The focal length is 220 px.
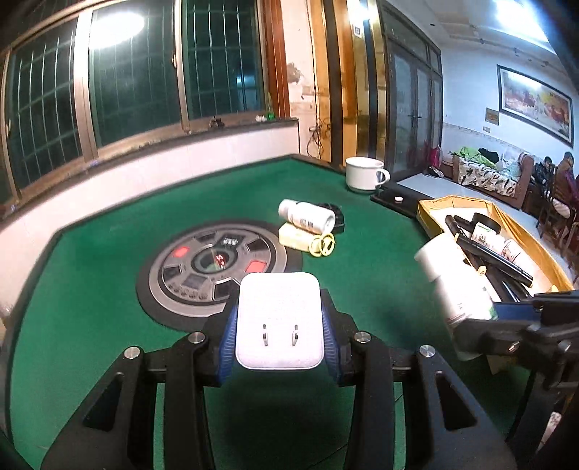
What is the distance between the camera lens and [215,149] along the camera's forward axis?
1.253 metres

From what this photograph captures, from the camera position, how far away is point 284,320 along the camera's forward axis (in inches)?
3.84

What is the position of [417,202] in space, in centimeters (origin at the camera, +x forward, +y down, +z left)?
(38.8, -7.2, -28.2)

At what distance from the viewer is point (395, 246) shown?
29.0 centimetres

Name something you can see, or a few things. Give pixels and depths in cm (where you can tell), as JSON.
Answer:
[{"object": "white cup", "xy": [364, 174], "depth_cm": 42.5}, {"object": "green table", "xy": [362, 275], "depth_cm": 25.0}, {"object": "cardboard box", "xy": [431, 208]}, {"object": "round control panel", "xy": [217, 268], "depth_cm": 27.8}, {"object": "white plug charger", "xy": [279, 318], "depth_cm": 9.8}]

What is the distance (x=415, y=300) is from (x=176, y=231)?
1.249 feet

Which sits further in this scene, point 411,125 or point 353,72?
point 411,125

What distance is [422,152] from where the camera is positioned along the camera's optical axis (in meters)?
3.005

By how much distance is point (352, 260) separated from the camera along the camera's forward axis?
10.83 inches

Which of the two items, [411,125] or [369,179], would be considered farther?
[411,125]

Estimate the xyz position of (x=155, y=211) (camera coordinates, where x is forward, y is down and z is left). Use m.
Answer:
(0.456, -0.060, 0.282)

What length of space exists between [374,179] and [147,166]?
116.3cm

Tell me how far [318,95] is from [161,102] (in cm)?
114.5

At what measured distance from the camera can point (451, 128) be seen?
9.919 feet

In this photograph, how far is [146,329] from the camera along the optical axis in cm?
19.5

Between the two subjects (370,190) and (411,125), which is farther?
(411,125)

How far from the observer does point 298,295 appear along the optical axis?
0.106 metres

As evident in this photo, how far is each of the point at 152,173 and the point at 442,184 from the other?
3.679 meters
